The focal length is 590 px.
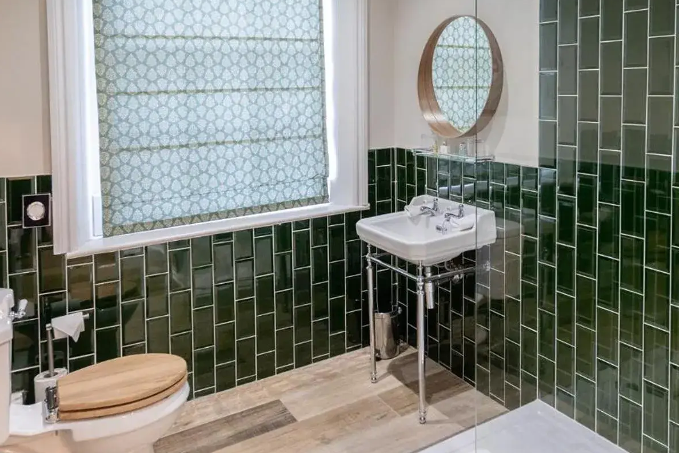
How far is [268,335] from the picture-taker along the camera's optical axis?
3.02m

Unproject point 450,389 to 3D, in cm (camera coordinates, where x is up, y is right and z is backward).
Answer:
(-77, 53, -291)

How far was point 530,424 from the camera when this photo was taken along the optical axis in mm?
2388

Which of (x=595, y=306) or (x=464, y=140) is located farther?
(x=464, y=140)

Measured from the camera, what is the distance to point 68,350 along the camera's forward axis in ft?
8.40

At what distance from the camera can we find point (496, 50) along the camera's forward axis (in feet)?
8.11

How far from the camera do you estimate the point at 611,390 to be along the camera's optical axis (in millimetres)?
2246

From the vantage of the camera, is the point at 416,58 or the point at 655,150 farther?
the point at 416,58

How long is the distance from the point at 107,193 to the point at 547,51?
1943 mm

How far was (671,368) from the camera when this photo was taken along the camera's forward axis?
203 cm

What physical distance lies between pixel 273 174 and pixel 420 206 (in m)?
0.76

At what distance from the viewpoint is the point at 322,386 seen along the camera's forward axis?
297cm

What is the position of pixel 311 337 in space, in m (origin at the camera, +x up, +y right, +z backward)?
(-0.57, -0.14, -3.16)

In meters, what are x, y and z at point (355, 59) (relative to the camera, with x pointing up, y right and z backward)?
(0.88, 0.09, -3.03)

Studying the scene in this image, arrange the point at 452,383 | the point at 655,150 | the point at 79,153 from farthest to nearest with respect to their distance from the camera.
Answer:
the point at 452,383, the point at 79,153, the point at 655,150

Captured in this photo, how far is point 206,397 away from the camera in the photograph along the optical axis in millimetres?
2893

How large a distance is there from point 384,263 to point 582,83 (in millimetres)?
1261

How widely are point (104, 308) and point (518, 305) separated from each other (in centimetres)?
175

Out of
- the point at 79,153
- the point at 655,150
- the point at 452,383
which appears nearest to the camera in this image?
the point at 655,150

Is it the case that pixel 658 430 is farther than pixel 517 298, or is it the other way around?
pixel 517 298

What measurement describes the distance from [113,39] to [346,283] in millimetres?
1651

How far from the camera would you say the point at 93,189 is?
262 cm

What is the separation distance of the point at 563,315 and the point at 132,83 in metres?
2.06
